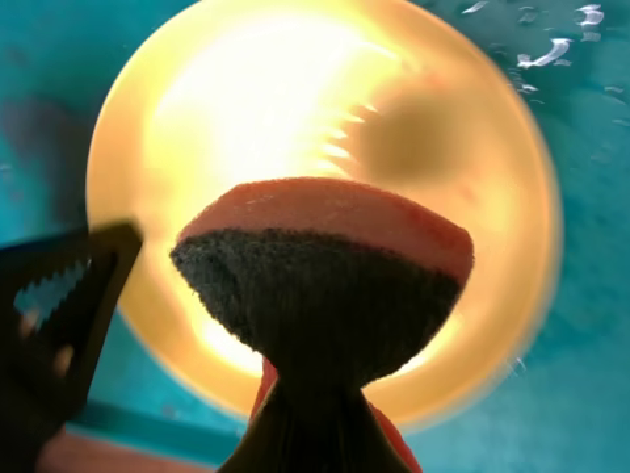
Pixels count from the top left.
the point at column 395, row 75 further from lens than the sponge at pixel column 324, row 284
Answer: yes
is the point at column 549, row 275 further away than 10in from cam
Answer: no
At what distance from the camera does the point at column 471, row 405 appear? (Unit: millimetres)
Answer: 203mm
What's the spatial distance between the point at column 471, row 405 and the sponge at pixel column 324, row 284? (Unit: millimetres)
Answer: 170mm
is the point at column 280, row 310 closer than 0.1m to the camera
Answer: yes
